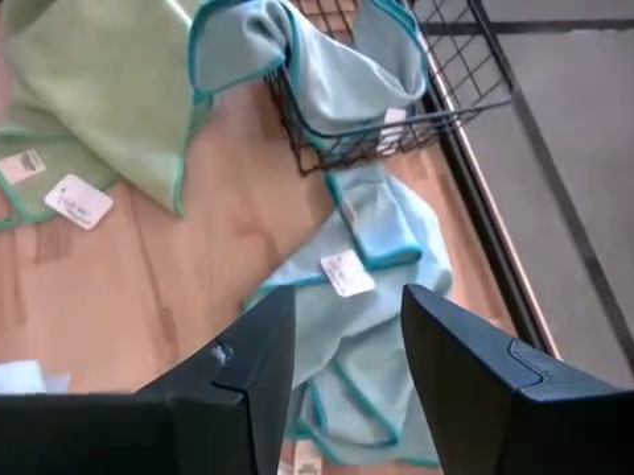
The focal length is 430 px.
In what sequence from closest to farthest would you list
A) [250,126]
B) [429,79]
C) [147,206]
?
[147,206]
[250,126]
[429,79]

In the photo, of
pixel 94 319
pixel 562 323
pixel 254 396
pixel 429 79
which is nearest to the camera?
pixel 254 396

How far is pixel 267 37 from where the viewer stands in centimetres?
35.5

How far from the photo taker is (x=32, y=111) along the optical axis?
39.5 centimetres

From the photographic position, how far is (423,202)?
18.44 inches

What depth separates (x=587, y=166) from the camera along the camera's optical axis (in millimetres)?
1752

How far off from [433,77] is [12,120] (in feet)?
1.487

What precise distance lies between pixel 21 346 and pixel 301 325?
0.752 ft

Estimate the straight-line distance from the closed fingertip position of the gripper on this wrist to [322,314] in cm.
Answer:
28.1

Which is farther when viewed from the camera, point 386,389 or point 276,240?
point 276,240

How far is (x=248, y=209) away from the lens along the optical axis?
0.432 metres

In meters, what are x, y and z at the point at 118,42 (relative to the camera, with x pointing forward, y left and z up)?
(0.395, 0.184, 0.180)

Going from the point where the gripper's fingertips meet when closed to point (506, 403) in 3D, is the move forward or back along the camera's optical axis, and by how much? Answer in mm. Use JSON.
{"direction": "back", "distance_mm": 47}

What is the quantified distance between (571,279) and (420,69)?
1401 mm

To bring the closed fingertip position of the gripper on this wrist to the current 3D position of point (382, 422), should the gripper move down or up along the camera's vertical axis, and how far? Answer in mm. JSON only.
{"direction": "down", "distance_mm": 144}

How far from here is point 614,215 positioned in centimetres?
170.8

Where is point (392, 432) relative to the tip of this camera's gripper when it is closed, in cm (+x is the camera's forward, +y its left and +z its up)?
(26.3, -5.5, -15.1)

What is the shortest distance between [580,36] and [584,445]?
2518 millimetres

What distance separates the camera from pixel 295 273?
39.3 centimetres

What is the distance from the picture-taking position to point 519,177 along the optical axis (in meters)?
1.639

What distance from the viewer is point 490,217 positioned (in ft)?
1.590

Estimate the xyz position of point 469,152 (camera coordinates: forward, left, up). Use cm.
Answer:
(51.3, -18.3, 10.2)

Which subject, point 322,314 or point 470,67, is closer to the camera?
point 322,314

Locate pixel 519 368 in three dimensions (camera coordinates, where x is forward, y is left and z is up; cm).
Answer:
(6.5, -3.1, -2.0)

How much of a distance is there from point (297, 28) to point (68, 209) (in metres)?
0.259

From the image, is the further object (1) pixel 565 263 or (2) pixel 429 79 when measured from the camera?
(1) pixel 565 263

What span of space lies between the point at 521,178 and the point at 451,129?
4.242 ft
